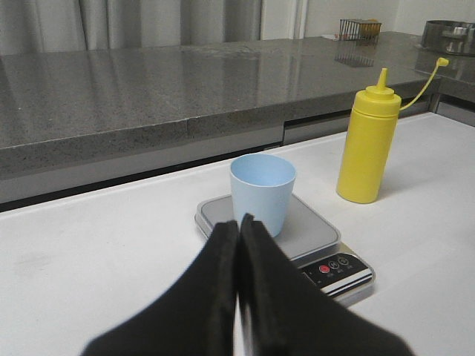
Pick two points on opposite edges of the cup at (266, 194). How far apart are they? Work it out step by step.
Actual span ≈ 6.6 cm
Opposite edges: (231, 185), (289, 200)
Span in the image = √((289 - 231)² + (200 - 185)²) = 60 px
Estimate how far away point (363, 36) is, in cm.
141.8
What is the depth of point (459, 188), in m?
0.621
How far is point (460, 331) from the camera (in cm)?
36.8
